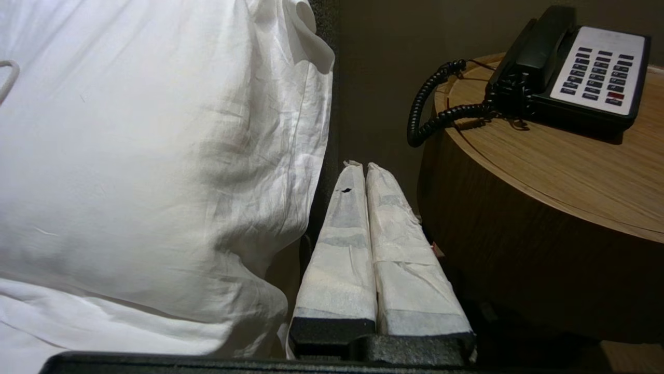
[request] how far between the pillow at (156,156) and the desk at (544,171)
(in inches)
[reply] Around 13.7 in
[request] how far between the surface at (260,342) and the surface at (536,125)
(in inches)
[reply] Around 14.8 in
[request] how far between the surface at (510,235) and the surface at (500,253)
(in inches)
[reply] Around 1.2 in
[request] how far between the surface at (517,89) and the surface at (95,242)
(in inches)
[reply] Around 17.0 in
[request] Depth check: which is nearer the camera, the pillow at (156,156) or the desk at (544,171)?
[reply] The pillow
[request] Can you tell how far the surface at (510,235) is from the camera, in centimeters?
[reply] Around 33.3 cm
